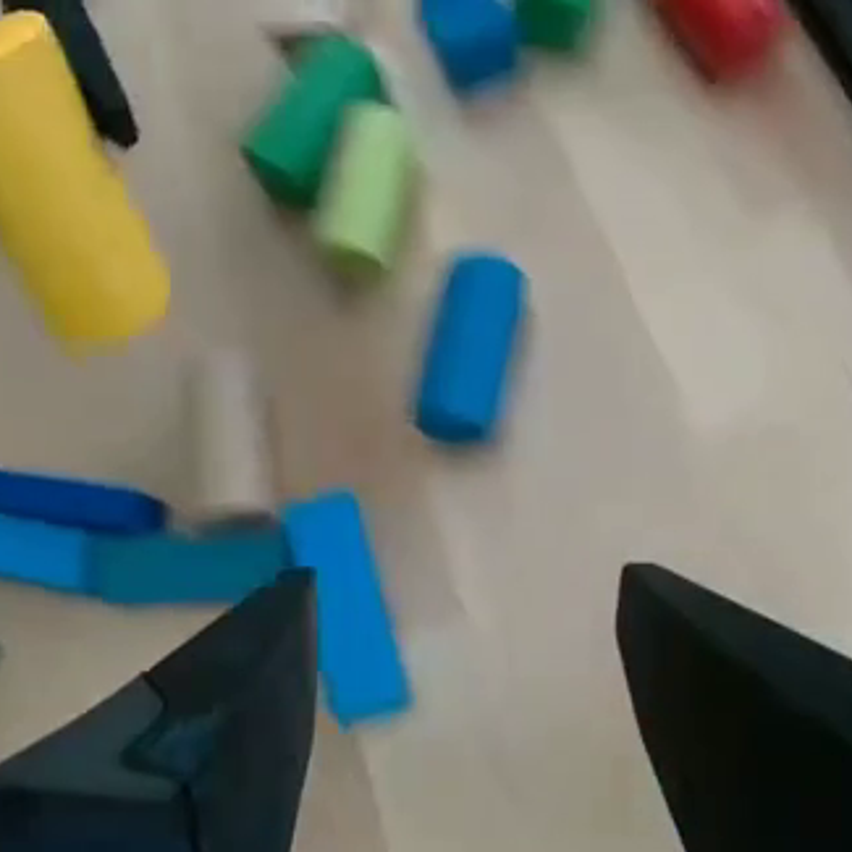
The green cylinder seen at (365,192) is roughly three centimetres across.
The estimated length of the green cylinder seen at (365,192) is seven centimetres.
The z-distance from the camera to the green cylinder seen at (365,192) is thirty-two centimetres.
